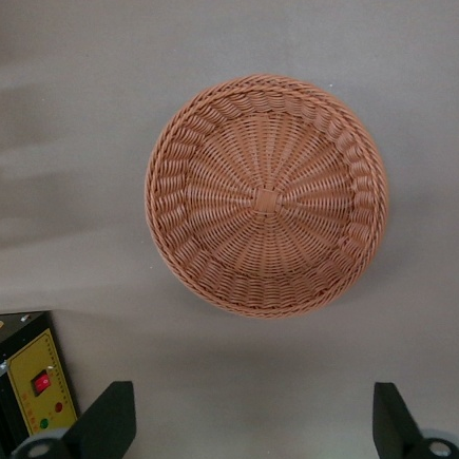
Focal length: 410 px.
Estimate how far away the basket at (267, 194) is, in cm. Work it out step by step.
Physical size ≈ 28.9 cm
Edge pixels: (266, 75), (266, 317)
Apparent size = 317 − 75 = 242 px
Depth = focal length × physical size ÷ apparent size = 410 × 28.9 ÷ 242 = 49.0 cm
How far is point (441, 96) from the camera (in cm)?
49.7
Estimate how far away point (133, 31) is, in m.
0.49
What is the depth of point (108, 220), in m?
0.56
